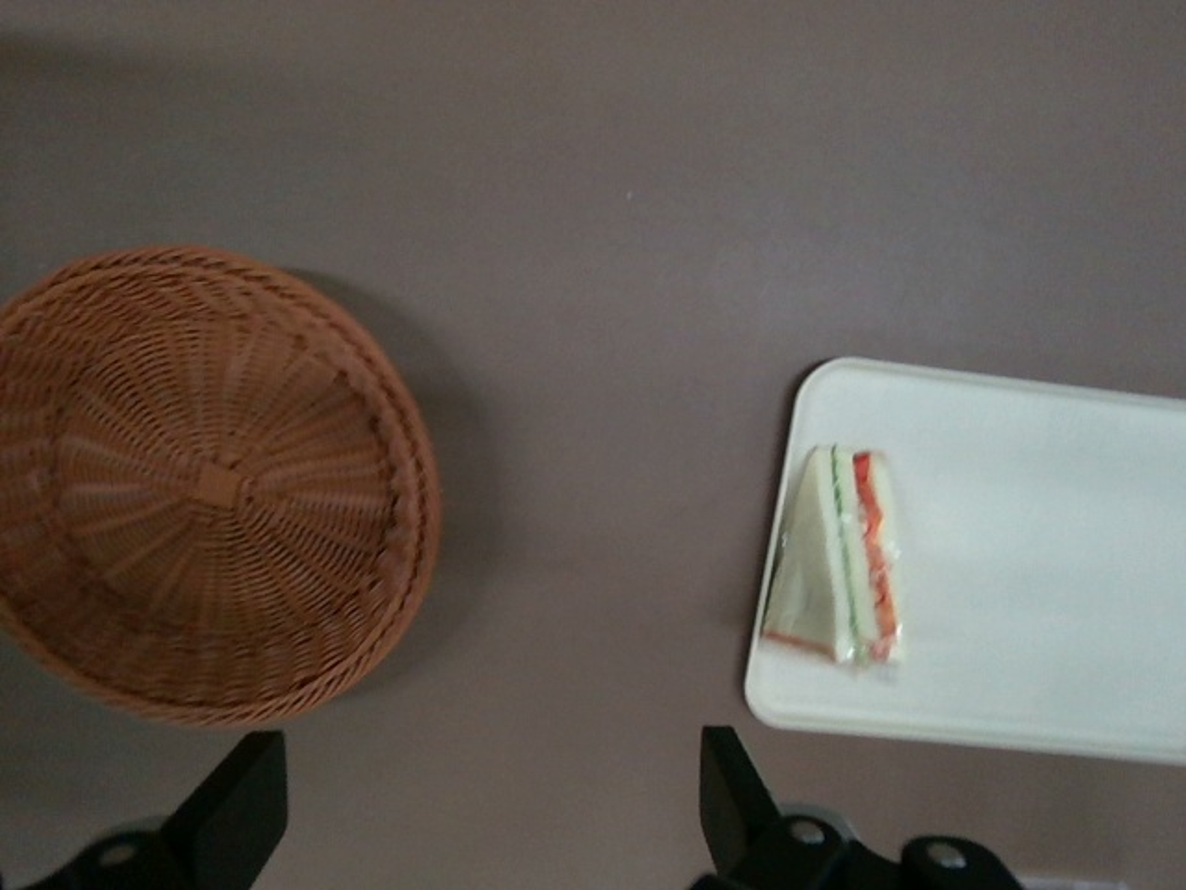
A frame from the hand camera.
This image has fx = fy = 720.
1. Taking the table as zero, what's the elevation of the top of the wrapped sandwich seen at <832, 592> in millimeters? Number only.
104
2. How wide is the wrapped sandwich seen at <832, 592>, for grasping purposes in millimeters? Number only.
76
